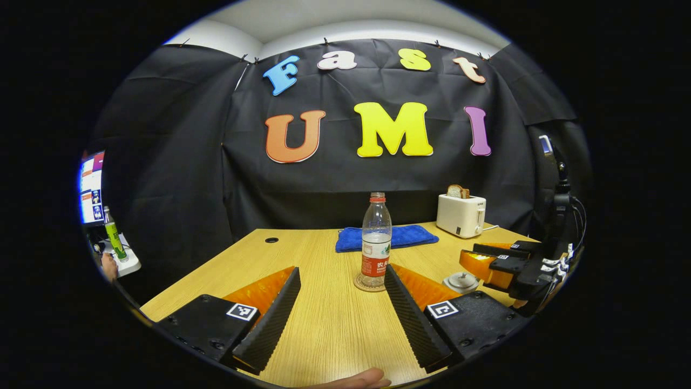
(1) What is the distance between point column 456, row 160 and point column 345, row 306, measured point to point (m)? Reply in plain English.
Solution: Point column 456, row 160 and point column 345, row 306 are 0.774 m apart.
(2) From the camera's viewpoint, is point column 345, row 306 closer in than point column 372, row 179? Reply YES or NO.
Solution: YES.
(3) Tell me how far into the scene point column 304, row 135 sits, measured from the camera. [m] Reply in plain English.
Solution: In camera coordinates, point column 304, row 135 has a depth of 0.687 m.
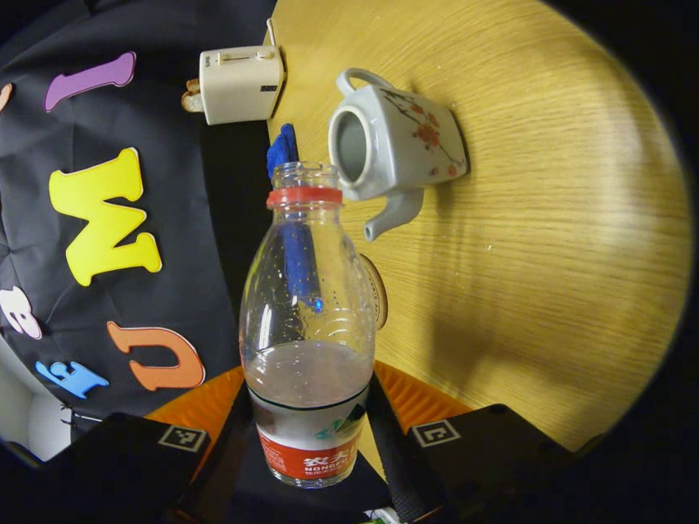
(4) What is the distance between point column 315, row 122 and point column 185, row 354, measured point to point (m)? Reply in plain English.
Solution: Point column 315, row 122 and point column 185, row 354 are 0.695 m apart.
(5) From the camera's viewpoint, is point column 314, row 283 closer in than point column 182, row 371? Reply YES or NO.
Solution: YES.
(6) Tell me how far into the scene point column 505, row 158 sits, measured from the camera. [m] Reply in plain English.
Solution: In camera coordinates, point column 505, row 158 has a depth of 0.127 m.
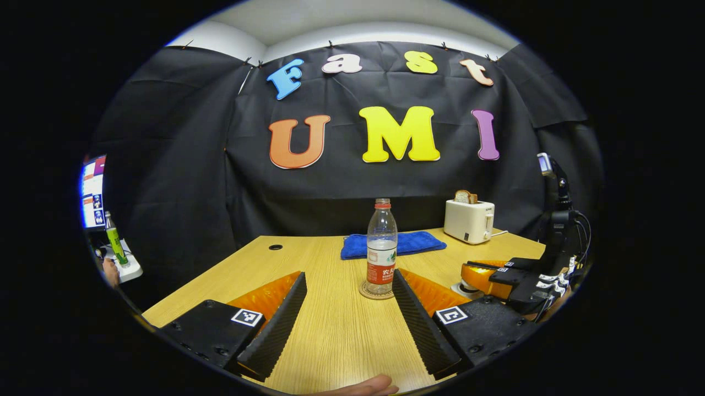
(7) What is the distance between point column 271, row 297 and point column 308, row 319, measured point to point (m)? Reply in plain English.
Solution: Point column 271, row 297 and point column 308, row 319 are 0.195 m apart.
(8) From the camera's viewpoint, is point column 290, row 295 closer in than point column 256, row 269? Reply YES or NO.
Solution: YES.
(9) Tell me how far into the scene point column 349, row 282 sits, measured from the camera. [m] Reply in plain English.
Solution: In camera coordinates, point column 349, row 282 has a depth of 0.351 m.
